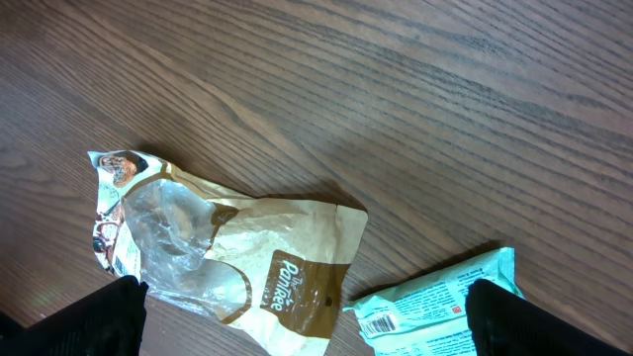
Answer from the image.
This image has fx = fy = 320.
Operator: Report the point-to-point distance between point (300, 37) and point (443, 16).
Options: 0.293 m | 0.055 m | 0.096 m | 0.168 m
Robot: 0.096 m
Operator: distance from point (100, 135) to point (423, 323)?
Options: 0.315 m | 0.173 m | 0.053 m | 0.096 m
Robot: 0.315 m
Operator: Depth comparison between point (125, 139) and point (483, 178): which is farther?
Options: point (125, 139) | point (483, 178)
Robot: point (125, 139)
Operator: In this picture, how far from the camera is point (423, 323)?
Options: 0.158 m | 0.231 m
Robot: 0.231 m
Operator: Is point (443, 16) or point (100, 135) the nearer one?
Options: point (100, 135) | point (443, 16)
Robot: point (443, 16)
